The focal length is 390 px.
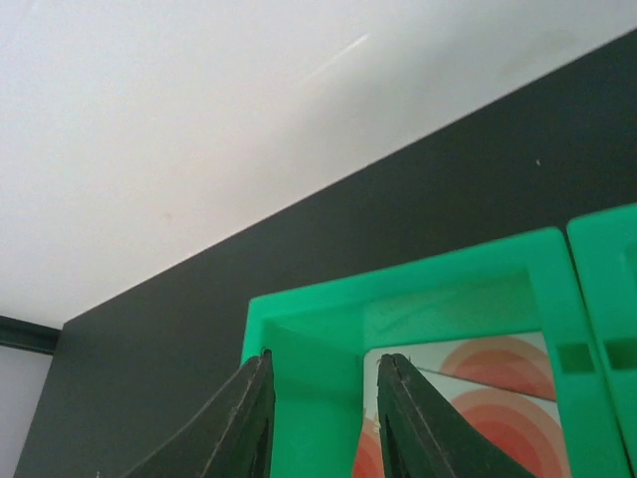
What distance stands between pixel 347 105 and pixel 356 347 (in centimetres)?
14.6

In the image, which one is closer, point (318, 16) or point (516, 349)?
point (516, 349)

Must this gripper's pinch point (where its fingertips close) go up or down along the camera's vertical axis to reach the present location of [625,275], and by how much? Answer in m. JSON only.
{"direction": "up", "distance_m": 0.025}

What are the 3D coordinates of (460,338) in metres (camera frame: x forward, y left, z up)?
(0.169, -0.063, -0.042)

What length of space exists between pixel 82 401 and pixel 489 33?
473 millimetres

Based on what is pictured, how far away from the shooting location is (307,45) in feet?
0.699

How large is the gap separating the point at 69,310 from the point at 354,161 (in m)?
0.430

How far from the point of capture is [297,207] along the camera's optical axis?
1.009 feet

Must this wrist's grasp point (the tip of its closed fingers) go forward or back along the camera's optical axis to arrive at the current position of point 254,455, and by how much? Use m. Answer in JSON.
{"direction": "back", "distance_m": 0.017}

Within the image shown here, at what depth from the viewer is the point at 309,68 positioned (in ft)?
0.735

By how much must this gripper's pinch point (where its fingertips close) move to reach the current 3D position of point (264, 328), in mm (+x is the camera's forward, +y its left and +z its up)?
(64, 23, -3)

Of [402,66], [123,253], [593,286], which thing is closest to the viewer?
[593,286]

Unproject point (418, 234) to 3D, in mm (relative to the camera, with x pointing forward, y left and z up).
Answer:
(224, -60, 3)

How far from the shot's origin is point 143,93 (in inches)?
9.29

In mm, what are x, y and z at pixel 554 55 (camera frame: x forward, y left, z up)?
(209, -131, 100)

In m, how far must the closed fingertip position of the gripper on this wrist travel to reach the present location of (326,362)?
0.089

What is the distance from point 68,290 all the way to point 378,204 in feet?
1.282

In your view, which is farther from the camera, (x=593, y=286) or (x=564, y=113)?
(x=564, y=113)

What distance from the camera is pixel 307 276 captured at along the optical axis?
0.883ft

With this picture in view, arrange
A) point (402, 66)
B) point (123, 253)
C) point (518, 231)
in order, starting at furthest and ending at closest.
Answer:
point (123, 253), point (402, 66), point (518, 231)

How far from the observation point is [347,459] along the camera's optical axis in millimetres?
177

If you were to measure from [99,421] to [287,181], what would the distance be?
288mm

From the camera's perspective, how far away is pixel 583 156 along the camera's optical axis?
0.183 metres

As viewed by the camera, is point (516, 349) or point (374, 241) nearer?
point (516, 349)

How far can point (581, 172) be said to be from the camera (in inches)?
7.10

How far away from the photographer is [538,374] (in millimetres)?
146

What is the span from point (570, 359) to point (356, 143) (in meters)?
0.203
